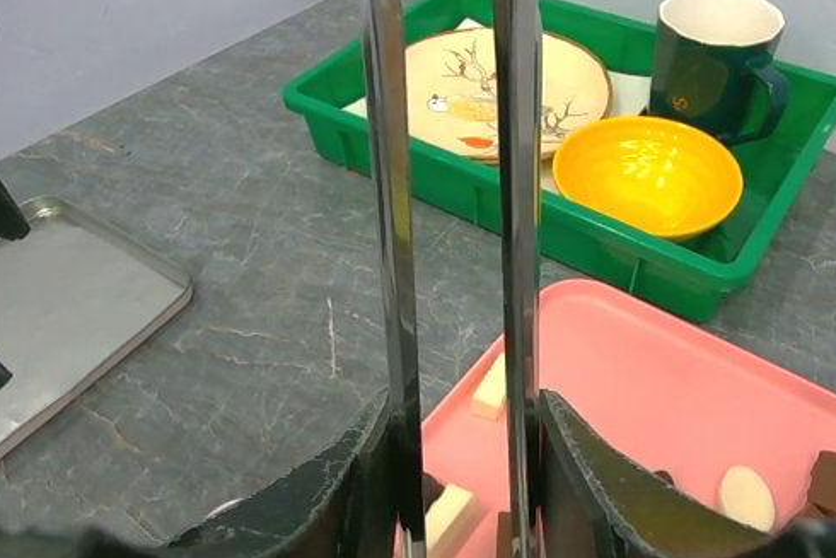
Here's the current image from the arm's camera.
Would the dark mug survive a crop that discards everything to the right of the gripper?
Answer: no
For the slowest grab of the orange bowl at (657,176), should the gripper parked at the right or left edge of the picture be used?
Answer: left
